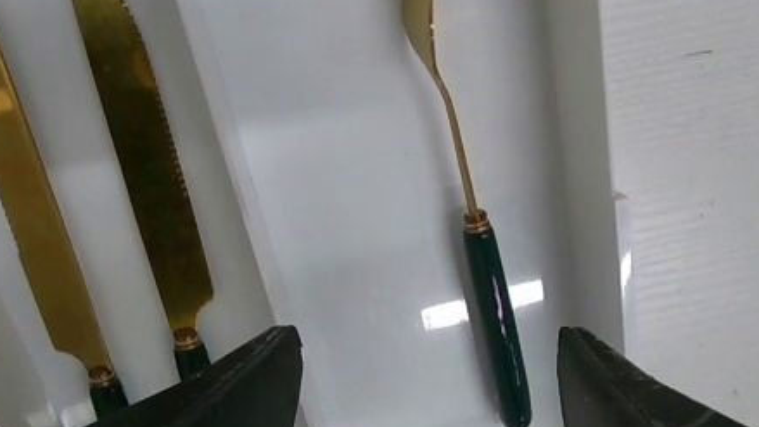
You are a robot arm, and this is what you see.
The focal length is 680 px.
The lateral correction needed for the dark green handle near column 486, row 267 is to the right.
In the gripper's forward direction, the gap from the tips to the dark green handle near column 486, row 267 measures 2 inches.
